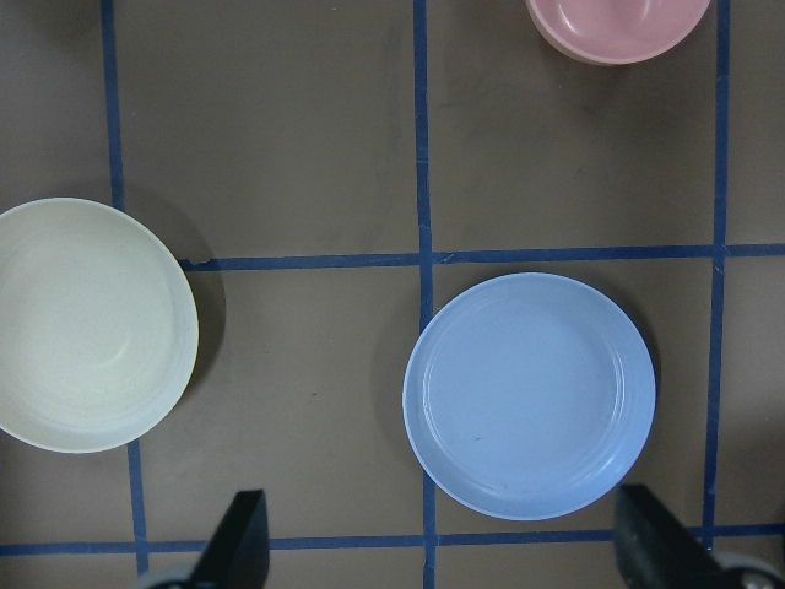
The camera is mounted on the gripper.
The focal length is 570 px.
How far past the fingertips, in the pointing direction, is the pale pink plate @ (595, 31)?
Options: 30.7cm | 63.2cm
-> 30.7cm
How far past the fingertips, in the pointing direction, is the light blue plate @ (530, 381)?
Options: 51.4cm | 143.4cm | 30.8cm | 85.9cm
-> 30.8cm
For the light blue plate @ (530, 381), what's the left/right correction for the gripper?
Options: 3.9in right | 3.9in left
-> 3.9in right
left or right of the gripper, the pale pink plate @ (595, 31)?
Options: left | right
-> right
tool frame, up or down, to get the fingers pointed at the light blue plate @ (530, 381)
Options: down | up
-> down
